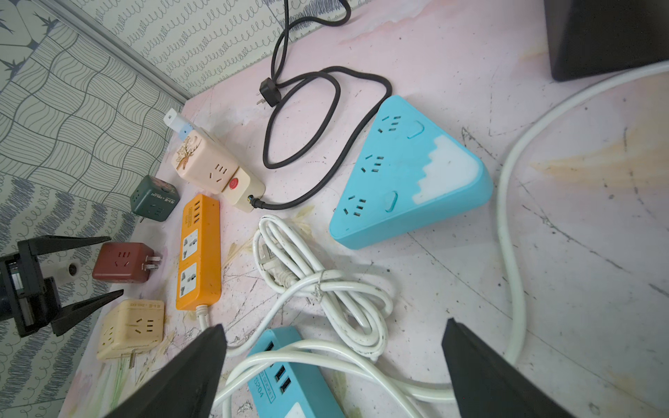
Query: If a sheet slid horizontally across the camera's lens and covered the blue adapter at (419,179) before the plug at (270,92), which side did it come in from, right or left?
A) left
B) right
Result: B) right
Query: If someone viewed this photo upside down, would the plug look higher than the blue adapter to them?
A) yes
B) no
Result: B) no
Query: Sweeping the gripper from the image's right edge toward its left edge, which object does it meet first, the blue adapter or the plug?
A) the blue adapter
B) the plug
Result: A) the blue adapter
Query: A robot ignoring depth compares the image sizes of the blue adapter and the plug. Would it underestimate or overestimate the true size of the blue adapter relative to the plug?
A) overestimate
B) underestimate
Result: A) overestimate
